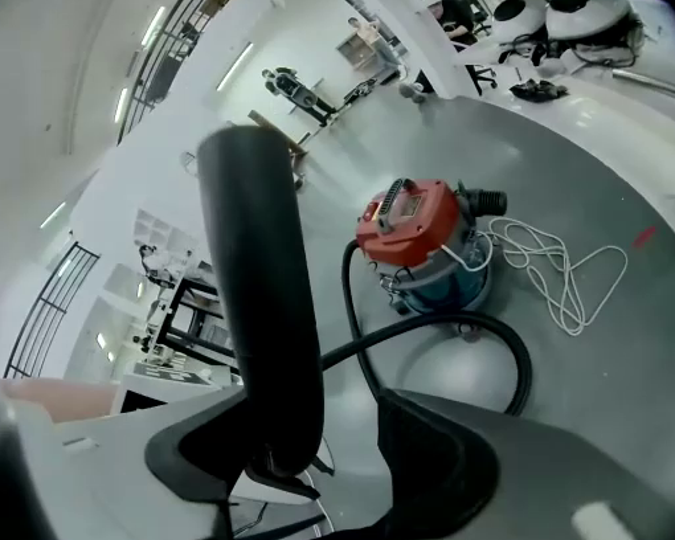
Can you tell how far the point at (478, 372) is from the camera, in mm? 508 mm
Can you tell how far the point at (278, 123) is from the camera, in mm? 3898 mm
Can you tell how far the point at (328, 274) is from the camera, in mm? 1323 mm
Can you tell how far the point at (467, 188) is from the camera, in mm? 857 mm
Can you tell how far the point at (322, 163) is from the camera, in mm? 2664 mm
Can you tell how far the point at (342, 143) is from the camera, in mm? 2537 mm
